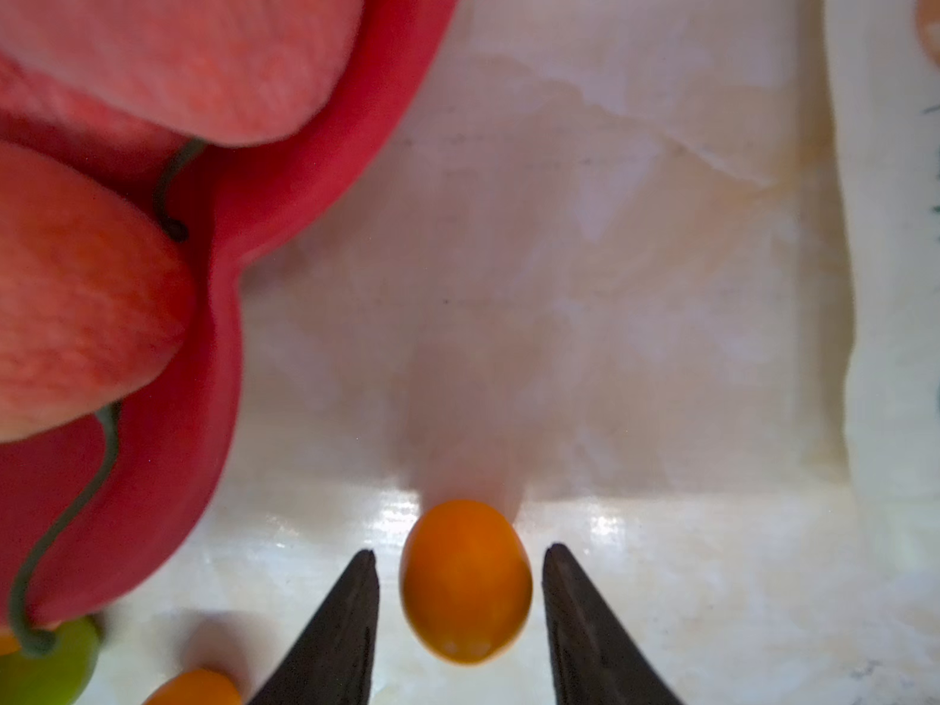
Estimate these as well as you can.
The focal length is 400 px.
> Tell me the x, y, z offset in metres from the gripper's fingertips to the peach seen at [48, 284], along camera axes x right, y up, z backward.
(-0.053, 0.057, 0.042)
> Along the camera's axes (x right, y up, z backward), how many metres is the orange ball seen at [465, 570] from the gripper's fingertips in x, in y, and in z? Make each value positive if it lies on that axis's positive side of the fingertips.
(0.002, 0.003, 0.007)
